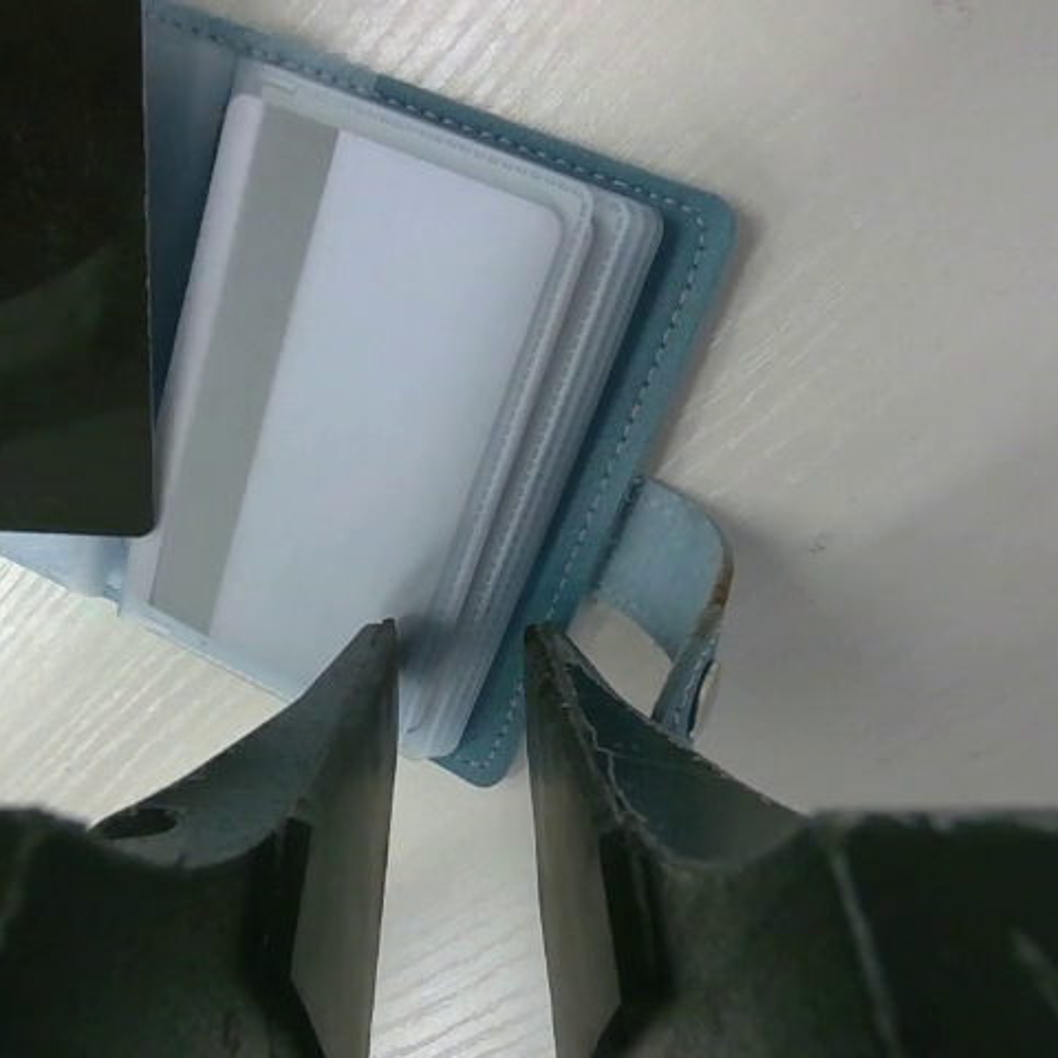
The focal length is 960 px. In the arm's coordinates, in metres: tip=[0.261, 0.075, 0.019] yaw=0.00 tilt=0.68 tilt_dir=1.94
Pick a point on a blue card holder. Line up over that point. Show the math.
Blue card holder: pixel (633, 549)
Going straight down, the gripper lands at: (459, 639)
Gap right in the picture ≈ 0.026 m
Gap up in the picture ≈ 0.014 m
Picture right, in the arm's axes = (cos(yaw), sin(yaw)) = (cos(0.00), sin(0.00)) = (1.000, 0.000)
Picture up, in the arm's axes = (-sin(yaw), cos(yaw)) = (0.000, 1.000)
Move = gap right × picture right + gap up × picture up = 0.026 × (1.000, 0.000) + 0.014 × (0.000, 1.000) = (0.026, 0.014) m
Goal = tip + move = (0.261, 0.075) + (0.026, 0.014) = (0.287, 0.089) m
Distance to move = √(0.026² + 0.014²) = 0.030 m
Lined up before the move (within 0.02 m)? 0.030 ≥ 0.02, so no
